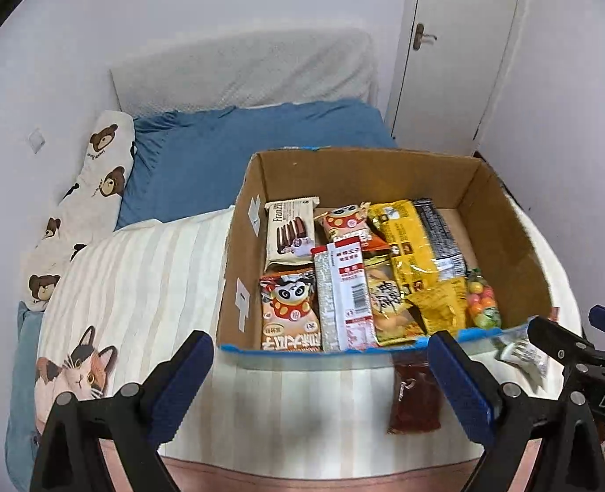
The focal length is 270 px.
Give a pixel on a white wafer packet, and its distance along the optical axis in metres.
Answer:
[291,230], 0.361 metres

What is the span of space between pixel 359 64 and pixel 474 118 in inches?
44.83

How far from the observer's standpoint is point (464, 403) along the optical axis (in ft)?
0.222

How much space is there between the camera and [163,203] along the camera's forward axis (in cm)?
96.5

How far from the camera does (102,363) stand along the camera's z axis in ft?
0.869

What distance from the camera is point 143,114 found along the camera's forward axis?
1.364 m

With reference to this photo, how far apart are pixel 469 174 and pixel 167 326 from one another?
483 mm

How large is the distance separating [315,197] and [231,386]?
28.2 cm

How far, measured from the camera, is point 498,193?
29.1 cm

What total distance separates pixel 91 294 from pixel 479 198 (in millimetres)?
619

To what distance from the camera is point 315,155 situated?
345mm

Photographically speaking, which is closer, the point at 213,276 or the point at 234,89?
the point at 213,276

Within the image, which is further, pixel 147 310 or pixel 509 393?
pixel 147 310

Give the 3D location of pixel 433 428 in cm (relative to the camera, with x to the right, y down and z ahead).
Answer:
(14.7, 20.9, 22.8)

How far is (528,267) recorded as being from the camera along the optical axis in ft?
0.770

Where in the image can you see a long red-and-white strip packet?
(347, 294)

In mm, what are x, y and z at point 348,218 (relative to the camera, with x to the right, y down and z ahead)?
(59, -35, 346)

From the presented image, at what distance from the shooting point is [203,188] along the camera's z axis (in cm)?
100.3

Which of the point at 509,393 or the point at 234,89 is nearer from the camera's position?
the point at 509,393
